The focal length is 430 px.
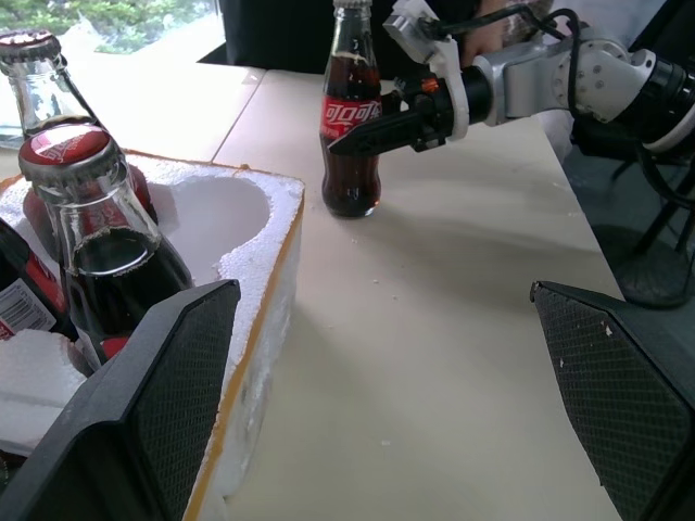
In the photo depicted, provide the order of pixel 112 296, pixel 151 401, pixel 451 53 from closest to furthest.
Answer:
pixel 151 401
pixel 112 296
pixel 451 53

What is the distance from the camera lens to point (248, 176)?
25.5 cm

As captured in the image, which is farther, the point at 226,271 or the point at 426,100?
the point at 426,100

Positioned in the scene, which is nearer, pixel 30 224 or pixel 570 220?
pixel 30 224

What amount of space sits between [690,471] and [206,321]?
80mm

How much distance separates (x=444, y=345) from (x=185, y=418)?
248 millimetres

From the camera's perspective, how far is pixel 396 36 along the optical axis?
0.320 metres

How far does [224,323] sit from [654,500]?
0.082 meters

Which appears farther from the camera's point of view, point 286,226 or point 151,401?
point 286,226

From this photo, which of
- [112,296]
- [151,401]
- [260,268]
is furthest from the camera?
[260,268]

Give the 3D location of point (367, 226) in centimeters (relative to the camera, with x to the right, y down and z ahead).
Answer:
(1.8, -3.3, 39.0)

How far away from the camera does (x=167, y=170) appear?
257 millimetres

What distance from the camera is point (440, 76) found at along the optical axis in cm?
32.3

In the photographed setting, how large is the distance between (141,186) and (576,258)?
349mm

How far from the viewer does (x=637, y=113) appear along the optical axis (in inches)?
12.64

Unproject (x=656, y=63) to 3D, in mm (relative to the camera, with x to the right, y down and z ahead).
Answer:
(227, -147, 309)

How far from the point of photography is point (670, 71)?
1.016 ft

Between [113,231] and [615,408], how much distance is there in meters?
0.153

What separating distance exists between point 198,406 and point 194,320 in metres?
0.015

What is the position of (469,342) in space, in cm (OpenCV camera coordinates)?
(8.6, 5.6, 30.2)

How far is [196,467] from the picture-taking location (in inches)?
2.94

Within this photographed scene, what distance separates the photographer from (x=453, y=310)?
12.69 inches

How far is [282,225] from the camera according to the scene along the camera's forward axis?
0.234 metres
